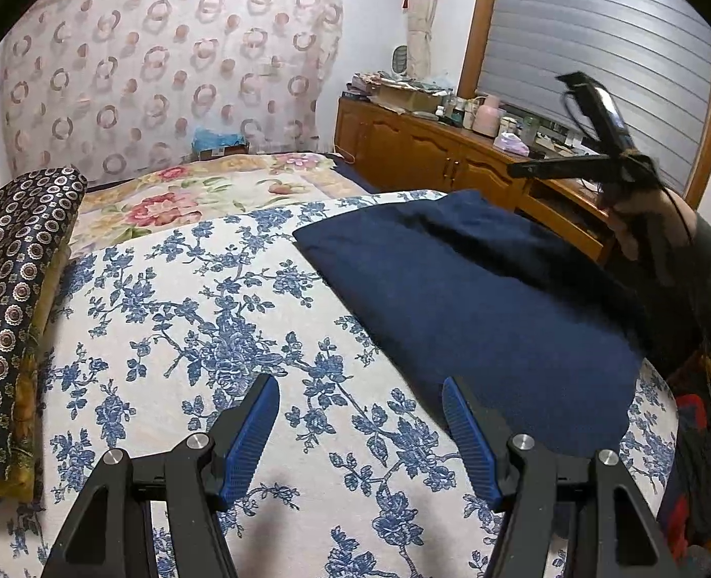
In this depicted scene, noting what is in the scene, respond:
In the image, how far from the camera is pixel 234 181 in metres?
1.001

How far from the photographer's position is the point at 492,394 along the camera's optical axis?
7.22 inches

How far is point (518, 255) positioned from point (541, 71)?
1.669 m

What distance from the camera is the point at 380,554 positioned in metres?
0.110

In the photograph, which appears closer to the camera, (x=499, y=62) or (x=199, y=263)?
(x=199, y=263)

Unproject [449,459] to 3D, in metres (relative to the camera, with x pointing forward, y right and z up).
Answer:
(0.158, 0.055, -0.099)

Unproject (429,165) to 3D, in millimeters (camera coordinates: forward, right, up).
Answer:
(1495, 377, 638)

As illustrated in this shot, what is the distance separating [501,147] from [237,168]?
116.6 cm

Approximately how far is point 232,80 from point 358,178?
1.143 metres

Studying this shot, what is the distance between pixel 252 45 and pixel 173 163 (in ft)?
2.871

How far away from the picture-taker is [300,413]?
0.552ft

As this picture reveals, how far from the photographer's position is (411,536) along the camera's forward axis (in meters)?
0.120

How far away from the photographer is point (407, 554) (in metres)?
0.111

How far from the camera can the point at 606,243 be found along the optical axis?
829mm

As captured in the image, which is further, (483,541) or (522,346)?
(522,346)

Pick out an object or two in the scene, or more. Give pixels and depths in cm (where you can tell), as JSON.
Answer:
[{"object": "navy garment", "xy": [469, 307], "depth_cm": 24.2}, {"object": "cluttered wooden dresser", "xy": [418, 140], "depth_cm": 149.8}, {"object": "dark patterned cushion", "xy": [9, 292]}, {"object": "blue-flowered bedspread", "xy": [206, 317], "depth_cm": 21.0}]

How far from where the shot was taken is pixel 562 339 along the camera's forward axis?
217 millimetres

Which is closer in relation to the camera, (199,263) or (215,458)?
(215,458)
